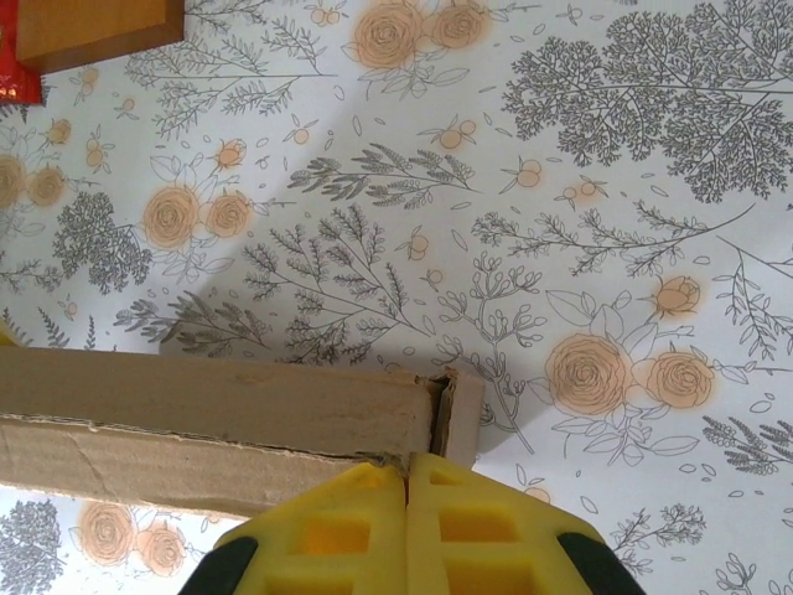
(1) Tell me whether the brown cardboard box near column 227, row 436 sits left of the fingers.
a) No b) Yes
Solution: b) Yes
(2) how far to the red packet from the fingertips
a) 40cm b) 67cm c) 15cm d) 24cm
Solution: a) 40cm
(3) What forward distance along the approach axis separates the fingertips from the brown cardboard box near column 227, row 436? Give it in cm. A rough figure will do.
Solution: 2cm
